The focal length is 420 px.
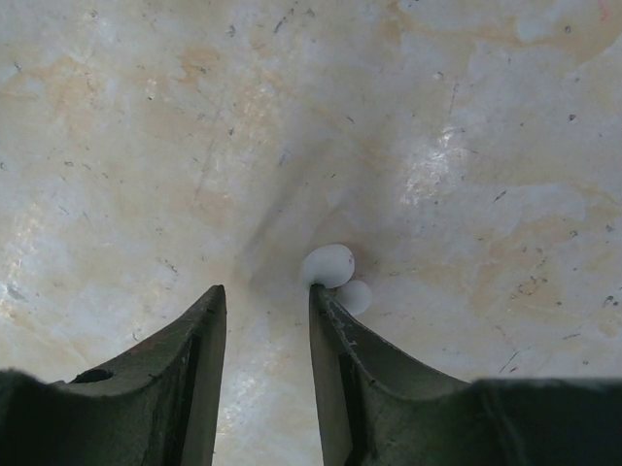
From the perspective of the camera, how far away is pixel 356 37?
0.125 m

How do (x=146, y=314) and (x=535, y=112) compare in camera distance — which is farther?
(x=146, y=314)

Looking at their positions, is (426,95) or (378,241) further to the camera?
(378,241)

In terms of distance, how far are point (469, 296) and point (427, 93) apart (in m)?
0.073

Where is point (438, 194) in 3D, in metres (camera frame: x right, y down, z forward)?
(0.042, -0.013, 0.141)

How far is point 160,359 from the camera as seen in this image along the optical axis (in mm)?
80

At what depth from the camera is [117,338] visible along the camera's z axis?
18.1cm

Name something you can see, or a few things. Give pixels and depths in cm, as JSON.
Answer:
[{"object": "tiny white earbud", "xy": [328, 265], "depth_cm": 15.4}]

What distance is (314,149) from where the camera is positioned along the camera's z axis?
139mm

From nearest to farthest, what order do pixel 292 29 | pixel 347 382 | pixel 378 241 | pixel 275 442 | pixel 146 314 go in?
pixel 347 382
pixel 292 29
pixel 378 241
pixel 146 314
pixel 275 442

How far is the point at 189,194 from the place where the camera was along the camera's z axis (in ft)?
0.492

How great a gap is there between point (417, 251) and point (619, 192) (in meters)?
0.063

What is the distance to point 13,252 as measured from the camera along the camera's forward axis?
16.8 centimetres

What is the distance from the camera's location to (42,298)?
0.580ft

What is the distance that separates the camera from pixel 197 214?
0.501ft

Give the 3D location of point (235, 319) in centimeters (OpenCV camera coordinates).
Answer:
(-3.1, 3.6, 17.0)

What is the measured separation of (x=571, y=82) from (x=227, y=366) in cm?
16.0

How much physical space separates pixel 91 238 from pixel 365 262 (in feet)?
0.354
